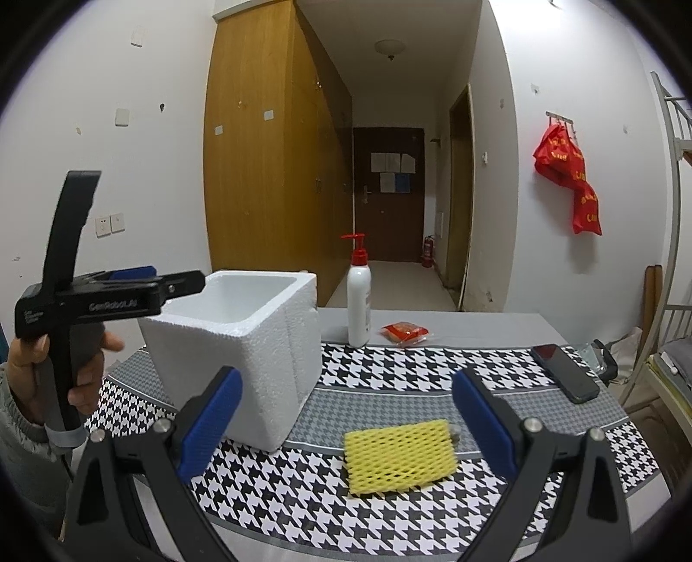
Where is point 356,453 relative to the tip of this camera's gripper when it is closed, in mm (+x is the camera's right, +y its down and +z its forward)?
(8, 114, 90)

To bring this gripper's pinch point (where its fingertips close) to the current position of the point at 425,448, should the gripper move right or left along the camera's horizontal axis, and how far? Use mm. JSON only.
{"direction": "right", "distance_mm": 75}

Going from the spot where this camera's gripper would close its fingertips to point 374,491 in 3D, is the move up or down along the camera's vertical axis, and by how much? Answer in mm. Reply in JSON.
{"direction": "down", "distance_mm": 141}

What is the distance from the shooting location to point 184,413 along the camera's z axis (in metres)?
0.07

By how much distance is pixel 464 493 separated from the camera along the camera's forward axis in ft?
0.60

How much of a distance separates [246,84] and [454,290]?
2.55 metres

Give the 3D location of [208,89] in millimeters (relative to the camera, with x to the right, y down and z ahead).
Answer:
(-876, -1304, 1128)

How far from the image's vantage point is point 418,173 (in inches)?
128.62

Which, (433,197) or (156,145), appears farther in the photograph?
(433,197)

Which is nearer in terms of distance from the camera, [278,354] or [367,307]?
[278,354]

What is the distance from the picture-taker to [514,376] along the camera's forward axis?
0.34m

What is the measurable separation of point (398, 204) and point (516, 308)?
103.43 inches

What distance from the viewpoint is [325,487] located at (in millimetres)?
206

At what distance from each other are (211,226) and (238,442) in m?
1.53

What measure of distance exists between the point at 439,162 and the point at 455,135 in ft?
2.65

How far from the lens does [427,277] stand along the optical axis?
3.12 m

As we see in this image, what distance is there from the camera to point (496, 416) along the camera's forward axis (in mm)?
71

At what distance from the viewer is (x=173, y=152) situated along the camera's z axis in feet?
3.44

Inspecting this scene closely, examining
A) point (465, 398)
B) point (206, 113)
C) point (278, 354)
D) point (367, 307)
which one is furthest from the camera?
point (206, 113)

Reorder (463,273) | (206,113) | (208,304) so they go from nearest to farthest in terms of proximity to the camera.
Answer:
(208,304) → (206,113) → (463,273)

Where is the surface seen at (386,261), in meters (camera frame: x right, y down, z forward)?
(0.583, -0.474, 3.805)

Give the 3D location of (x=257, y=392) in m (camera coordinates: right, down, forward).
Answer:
(-0.076, 0.084, 0.207)

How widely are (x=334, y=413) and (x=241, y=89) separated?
66.57 inches

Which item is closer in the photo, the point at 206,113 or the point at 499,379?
the point at 499,379

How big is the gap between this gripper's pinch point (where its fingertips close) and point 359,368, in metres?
0.28

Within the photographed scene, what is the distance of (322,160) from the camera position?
1.96 meters

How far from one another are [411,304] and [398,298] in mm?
167
